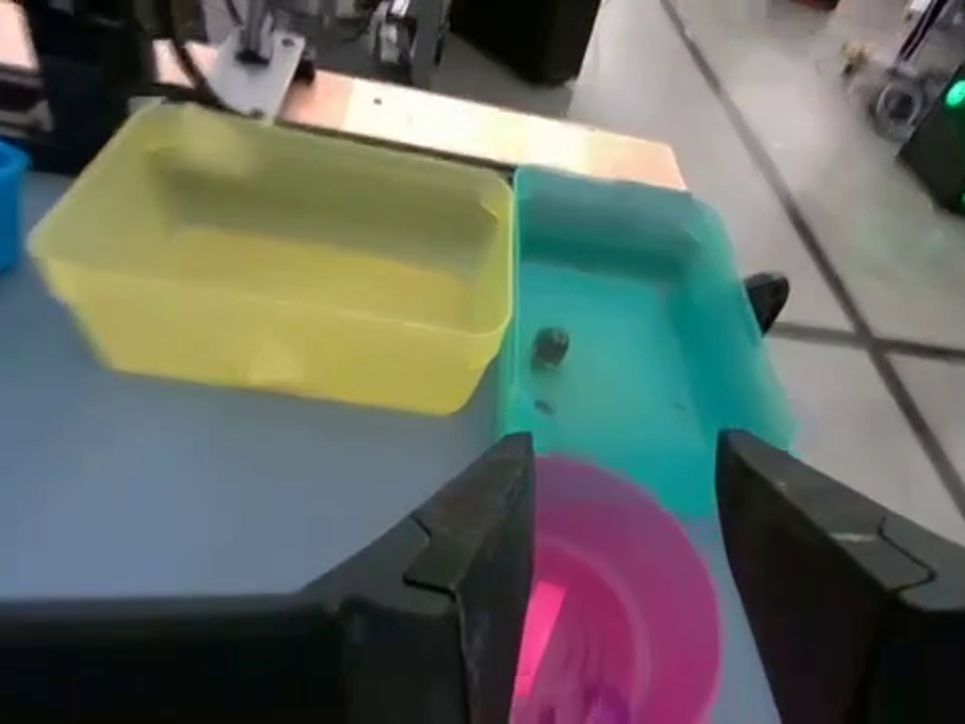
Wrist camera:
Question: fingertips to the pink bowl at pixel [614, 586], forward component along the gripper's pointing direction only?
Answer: 13 centimeters

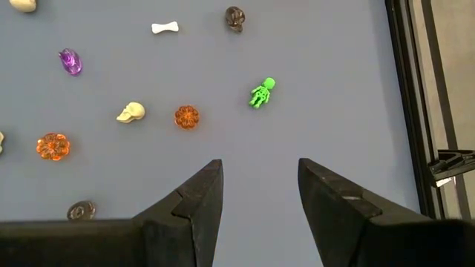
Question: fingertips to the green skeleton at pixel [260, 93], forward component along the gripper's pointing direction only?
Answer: 15 centimeters

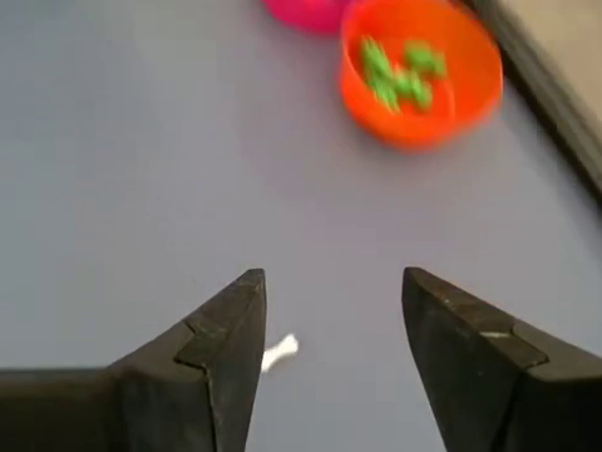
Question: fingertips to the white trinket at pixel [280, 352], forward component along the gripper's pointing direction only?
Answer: 10 centimeters

